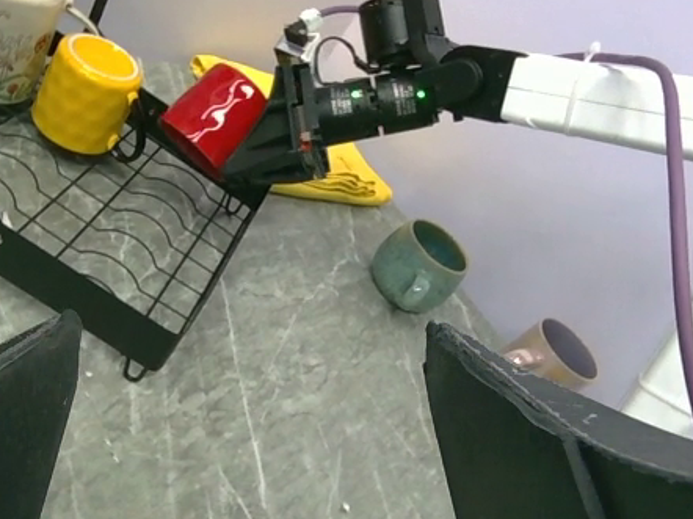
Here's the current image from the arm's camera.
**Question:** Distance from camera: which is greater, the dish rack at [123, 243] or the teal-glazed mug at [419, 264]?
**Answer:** Of the dish rack at [123, 243] and the teal-glazed mug at [419, 264], the one with the larger depth is the teal-glazed mug.

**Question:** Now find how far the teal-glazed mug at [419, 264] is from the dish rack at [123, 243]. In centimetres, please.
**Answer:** The estimated distance from the teal-glazed mug at [419, 264] to the dish rack at [123, 243] is 33.9 cm.

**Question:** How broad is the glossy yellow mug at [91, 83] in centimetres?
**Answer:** Edge to edge, the glossy yellow mug at [91, 83] spans 8.1 cm.

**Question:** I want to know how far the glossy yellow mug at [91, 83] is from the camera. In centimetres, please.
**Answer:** The distance between the lens and the glossy yellow mug at [91, 83] is 55.5 cm.

